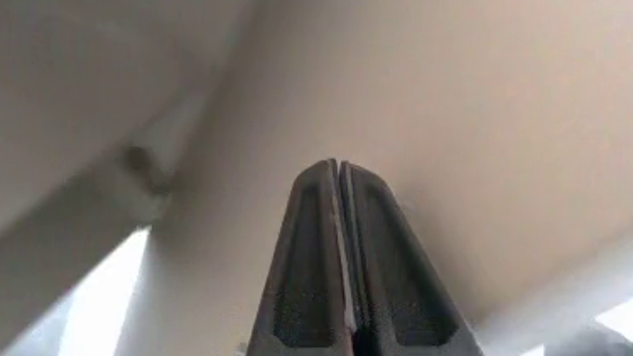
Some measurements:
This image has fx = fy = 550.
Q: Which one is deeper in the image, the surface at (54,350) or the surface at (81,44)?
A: The surface at (54,350), I'd say.
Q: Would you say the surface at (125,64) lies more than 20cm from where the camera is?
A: yes
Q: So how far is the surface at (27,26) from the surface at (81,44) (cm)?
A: Roughly 4.7cm.
